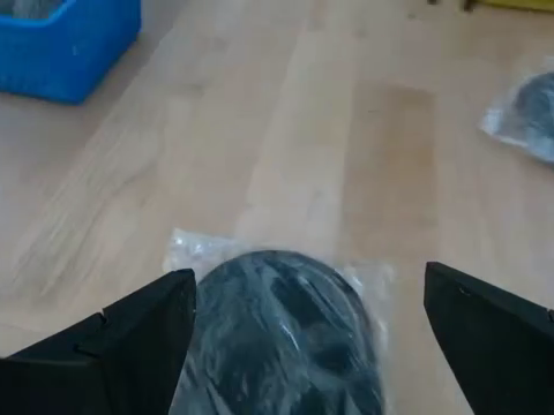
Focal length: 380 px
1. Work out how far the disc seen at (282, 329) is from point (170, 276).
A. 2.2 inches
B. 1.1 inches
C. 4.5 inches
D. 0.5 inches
A.
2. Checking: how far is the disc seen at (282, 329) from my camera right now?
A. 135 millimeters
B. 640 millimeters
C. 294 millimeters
A.
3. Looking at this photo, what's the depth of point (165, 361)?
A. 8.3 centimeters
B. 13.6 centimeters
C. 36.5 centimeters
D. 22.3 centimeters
A.
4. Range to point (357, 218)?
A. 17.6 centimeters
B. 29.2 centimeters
A.
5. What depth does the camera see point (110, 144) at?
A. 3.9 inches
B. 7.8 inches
B.
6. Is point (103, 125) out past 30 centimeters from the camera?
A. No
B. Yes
A.
